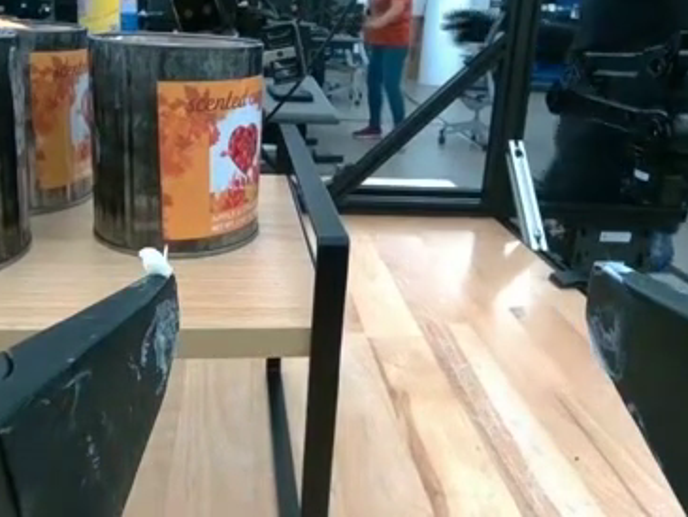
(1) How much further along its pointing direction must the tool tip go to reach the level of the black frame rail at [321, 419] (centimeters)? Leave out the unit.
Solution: 7.9
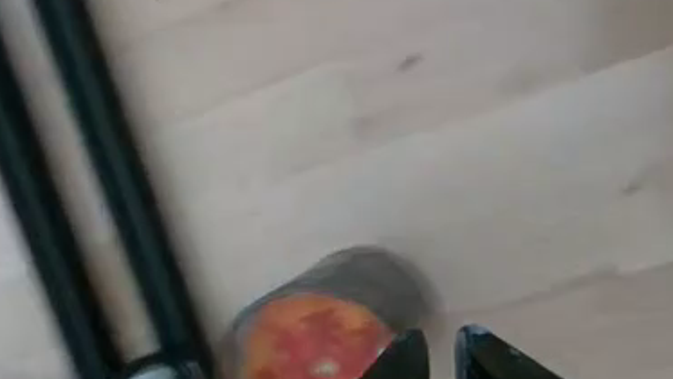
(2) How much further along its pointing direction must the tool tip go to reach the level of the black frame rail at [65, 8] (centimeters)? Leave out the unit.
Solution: 20.5
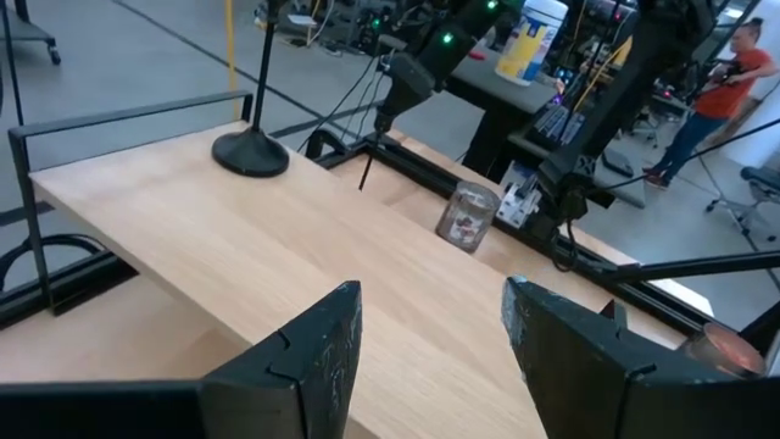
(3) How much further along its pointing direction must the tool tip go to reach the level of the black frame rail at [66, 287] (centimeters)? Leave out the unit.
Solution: 20.8
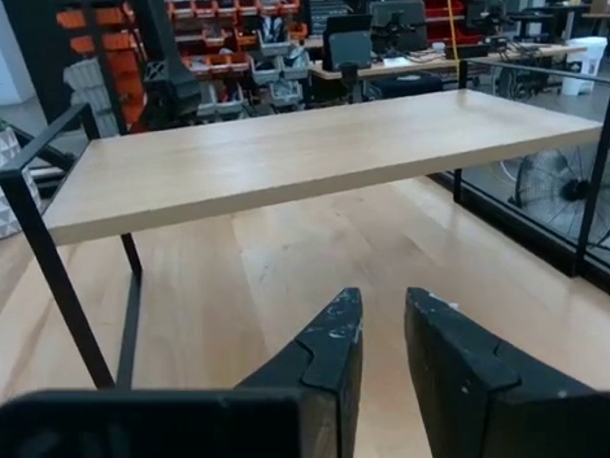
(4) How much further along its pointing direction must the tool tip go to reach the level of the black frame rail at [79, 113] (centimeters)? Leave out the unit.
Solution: 27.0
